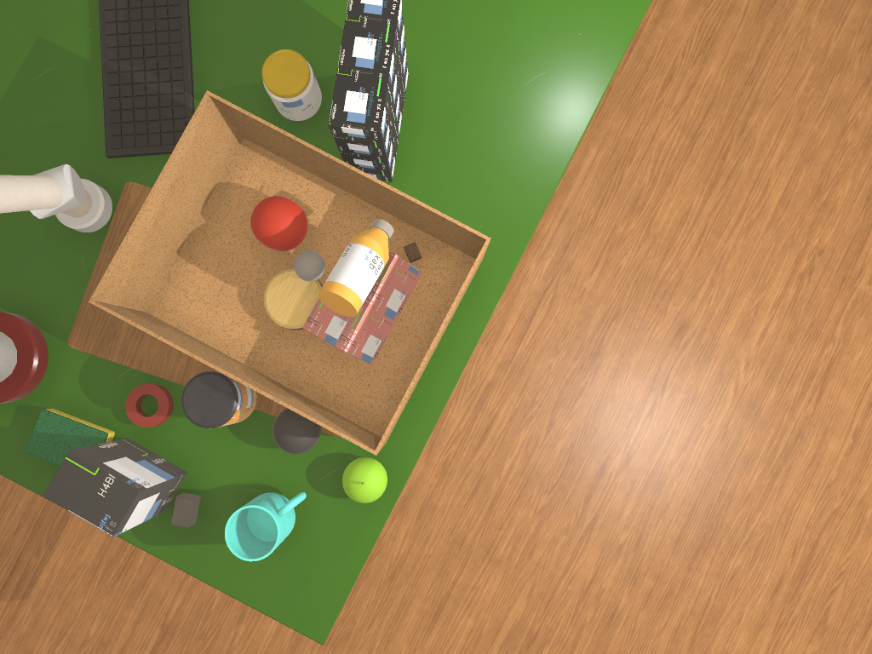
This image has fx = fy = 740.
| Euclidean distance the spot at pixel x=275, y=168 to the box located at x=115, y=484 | 490 millimetres. |
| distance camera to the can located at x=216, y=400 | 960 millimetres. |
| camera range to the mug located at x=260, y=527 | 1056 millimetres. |
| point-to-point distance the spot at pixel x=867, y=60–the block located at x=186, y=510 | 1811 millimetres. |
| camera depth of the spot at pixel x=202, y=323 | 1074 millimetres. |
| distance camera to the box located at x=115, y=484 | 892 millimetres. |
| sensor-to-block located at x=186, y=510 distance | 1027 millimetres. |
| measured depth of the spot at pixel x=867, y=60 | 1781 millimetres. |
